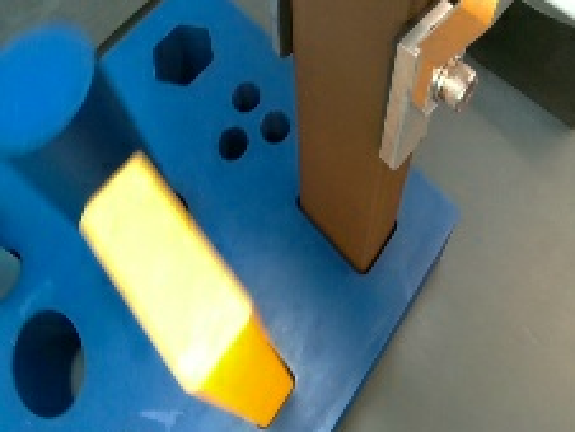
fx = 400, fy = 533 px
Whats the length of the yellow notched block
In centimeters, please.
10.4 centimeters
